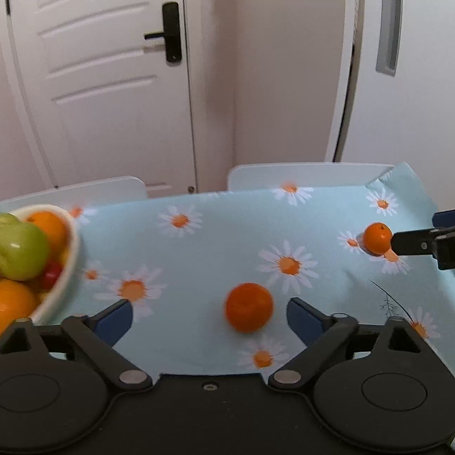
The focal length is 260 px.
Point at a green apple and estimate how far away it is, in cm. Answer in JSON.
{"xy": [20, 245], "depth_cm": 17.7}
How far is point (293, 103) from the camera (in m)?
0.476
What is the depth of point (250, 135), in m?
0.896
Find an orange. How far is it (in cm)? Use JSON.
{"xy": [249, 305], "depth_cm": 19.2}
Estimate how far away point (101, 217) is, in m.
0.312
